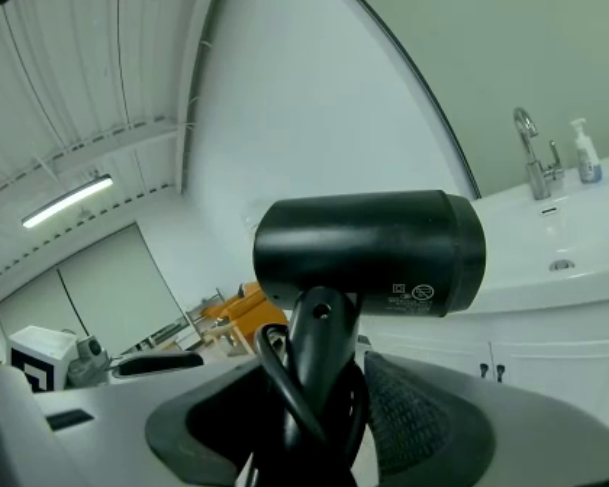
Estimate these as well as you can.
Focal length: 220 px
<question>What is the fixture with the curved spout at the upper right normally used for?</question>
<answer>It is normally used to dispense water into the sink.</answer>
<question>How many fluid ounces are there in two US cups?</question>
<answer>16 fluid ounces.</answer>
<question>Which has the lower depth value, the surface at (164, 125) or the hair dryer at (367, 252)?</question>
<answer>hair dryer at (367, 252)</answer>
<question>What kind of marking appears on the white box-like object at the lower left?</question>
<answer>A black-and-white square pattern.</answer>
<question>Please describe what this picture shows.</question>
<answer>A gripper holds a black hair dryer with its cord wrapped around the handle, in a white-walled room with a sink and tap on the right and an orange item in the background.</answer>
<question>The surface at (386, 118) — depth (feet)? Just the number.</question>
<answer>2.4</answer>
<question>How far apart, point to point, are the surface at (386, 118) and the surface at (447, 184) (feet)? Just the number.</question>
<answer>1.1</answer>
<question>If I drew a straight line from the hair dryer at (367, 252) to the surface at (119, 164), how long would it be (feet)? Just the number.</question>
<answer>12.1</answer>
